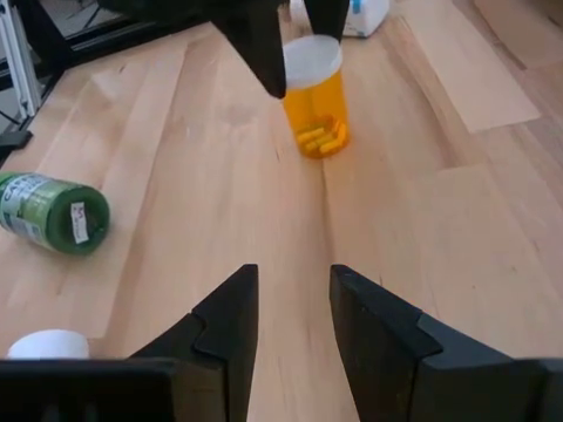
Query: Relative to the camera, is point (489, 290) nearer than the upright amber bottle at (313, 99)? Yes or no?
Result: yes
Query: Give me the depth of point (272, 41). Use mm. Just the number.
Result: 186
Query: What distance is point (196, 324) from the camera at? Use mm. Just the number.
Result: 68
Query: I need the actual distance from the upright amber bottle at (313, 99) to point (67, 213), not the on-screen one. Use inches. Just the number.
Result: 6.9
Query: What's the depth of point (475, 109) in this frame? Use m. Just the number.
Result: 0.255
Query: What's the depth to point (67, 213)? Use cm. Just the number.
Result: 24.3
